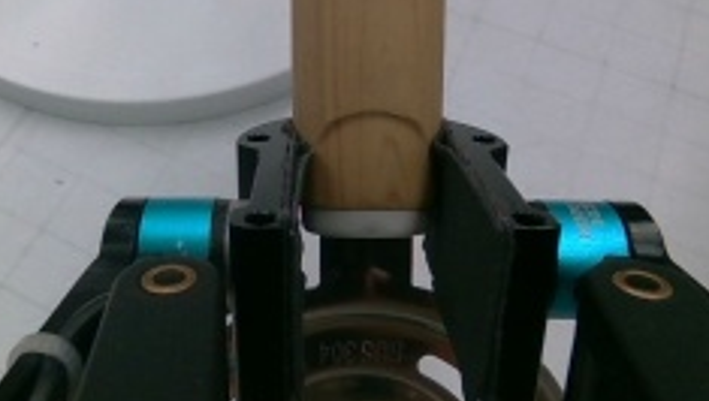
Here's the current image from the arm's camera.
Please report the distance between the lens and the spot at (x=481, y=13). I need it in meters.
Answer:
0.242
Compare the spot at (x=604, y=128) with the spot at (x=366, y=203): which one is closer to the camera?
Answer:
spot at (x=366, y=203)
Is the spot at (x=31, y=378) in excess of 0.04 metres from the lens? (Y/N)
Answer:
Y.
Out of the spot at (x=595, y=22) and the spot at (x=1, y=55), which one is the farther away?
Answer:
spot at (x=595, y=22)
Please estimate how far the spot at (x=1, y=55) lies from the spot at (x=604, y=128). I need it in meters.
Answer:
0.202
